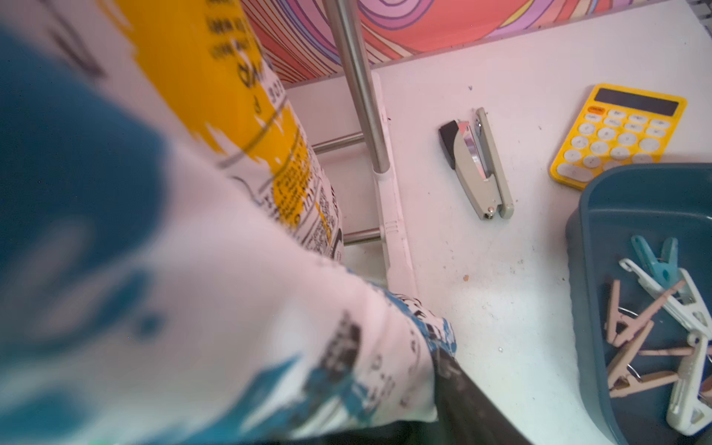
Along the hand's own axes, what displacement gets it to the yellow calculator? About 13.4 inches right, 2.1 inches up and 10.2 inches forward.
